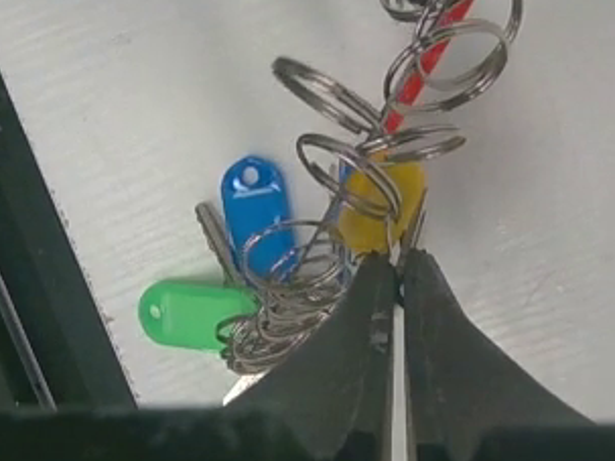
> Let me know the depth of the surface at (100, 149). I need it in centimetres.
Approximately 28.2 centimetres.
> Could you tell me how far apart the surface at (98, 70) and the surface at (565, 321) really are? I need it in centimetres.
~18.2 centimetres
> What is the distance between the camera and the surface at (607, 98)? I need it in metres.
It's about 0.257 metres away.
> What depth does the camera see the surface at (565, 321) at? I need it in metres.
It's 0.268 metres away.
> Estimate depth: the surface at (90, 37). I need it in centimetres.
27.7 centimetres from the camera.
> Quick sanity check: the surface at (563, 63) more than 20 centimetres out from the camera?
Yes.
